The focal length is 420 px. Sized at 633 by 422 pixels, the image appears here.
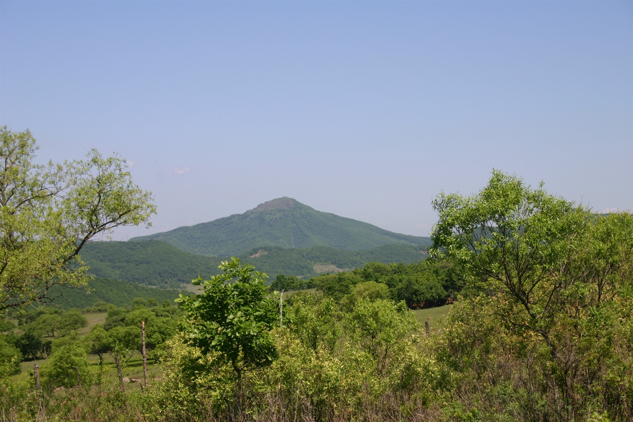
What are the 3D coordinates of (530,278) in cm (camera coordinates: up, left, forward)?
(-287, -914, 1780)

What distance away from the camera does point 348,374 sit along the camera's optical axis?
14.1 m

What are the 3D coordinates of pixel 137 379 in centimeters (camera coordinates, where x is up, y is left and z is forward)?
(-2415, 2560, 5978)

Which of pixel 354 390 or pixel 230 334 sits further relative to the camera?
pixel 354 390

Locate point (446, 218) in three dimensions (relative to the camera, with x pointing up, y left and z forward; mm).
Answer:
(-301, -5286, 16938)

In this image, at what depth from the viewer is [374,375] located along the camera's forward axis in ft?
50.8

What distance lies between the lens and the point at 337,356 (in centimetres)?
1725

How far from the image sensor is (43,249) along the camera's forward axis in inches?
727

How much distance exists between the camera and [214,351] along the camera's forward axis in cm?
1305

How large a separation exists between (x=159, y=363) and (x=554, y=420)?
1413cm

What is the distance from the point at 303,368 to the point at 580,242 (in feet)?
42.0

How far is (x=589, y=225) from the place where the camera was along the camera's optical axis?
20.6 m

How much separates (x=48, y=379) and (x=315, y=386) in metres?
57.2

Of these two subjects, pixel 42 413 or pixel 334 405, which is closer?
pixel 334 405

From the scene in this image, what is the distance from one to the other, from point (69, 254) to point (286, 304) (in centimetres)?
1206

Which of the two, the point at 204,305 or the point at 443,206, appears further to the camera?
the point at 443,206

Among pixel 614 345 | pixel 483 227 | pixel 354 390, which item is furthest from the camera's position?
pixel 483 227

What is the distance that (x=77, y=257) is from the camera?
2044 cm

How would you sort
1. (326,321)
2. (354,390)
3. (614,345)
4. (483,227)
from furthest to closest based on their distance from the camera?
(326,321), (483,227), (354,390), (614,345)

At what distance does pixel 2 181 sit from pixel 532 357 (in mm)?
25188

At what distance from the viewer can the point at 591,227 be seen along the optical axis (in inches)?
815

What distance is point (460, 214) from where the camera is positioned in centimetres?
1667

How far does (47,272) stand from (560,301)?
22.2 m
